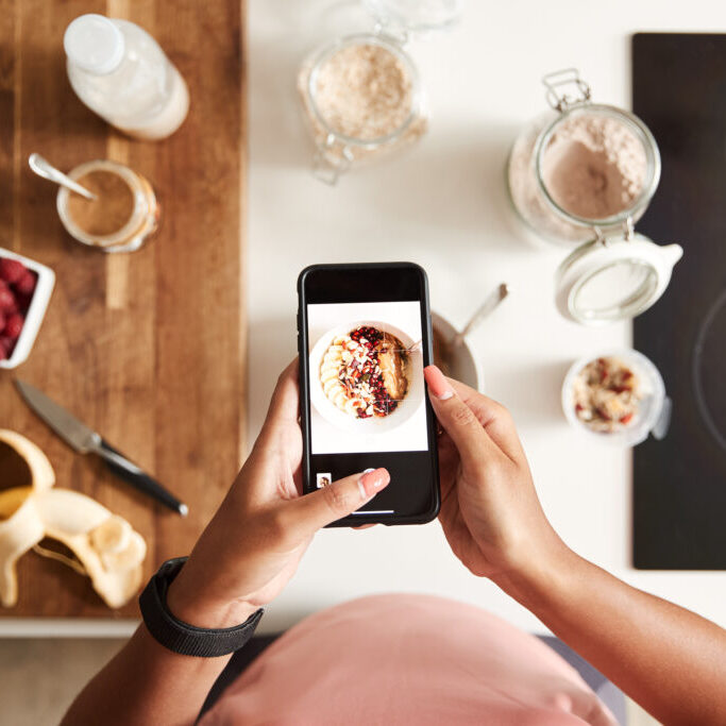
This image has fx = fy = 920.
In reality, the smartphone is 0.08 m wide.
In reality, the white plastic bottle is 0.07 m wide.
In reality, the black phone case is 0.09 m wide.
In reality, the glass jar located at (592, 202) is 0.10 m wide.
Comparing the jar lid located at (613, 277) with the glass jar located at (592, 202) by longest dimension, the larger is the glass jar.
